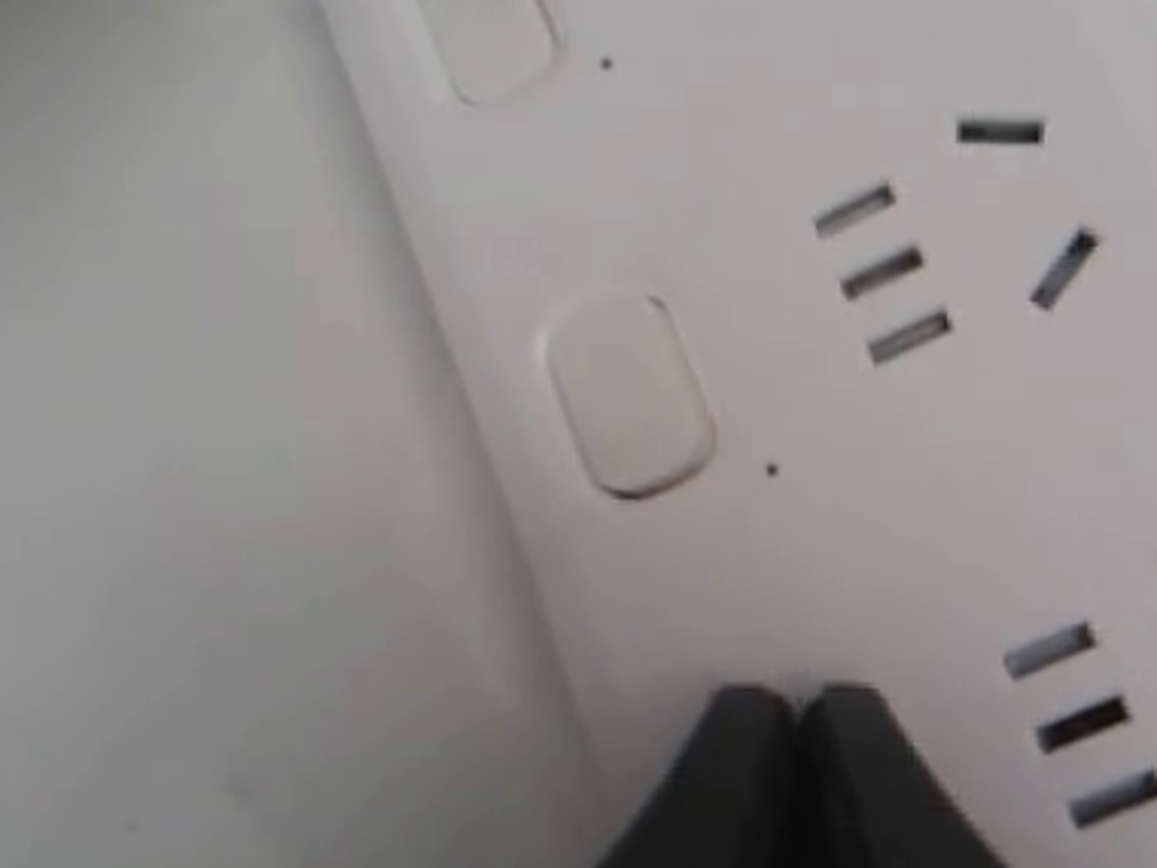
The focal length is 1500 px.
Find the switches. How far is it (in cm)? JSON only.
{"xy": [634, 394], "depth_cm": 13.3}
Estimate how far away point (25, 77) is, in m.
0.17
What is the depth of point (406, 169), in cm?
14.2
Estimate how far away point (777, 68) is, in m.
0.13
